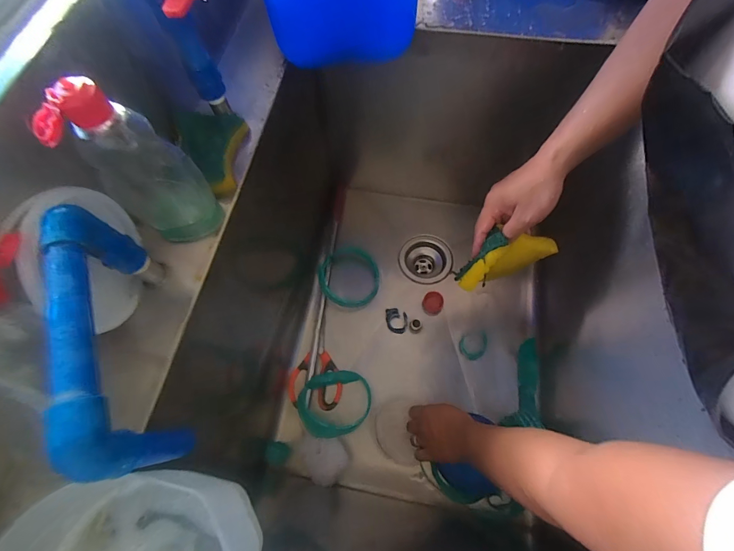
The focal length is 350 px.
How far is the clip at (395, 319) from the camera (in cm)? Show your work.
Opposite edges: (396, 308), (396, 333)
True size ≈ 5.2 cm
Apparent size = 333 − 308 = 25 px
Distance = focal length × true size / apparent size = 350 × 5.2 / 25 = 72.8 cm
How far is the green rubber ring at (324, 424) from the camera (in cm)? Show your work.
Opposite edges: (295, 404), (371, 404)
True size ≈ 13.4 cm
Apparent size = 371 − 295 = 76 px
Distance = focal length × true size / apparent size = 350 × 13.4 / 76 = 61.7 cm
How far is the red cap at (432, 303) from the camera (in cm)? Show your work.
Opposite edges: (432, 291), (432, 315)
True size ≈ 5.0 cm
Apparent size = 315 − 291 = 24 px
Distance = focal length × true size / apparent size = 350 × 5.0 / 24 = 72.9 cm
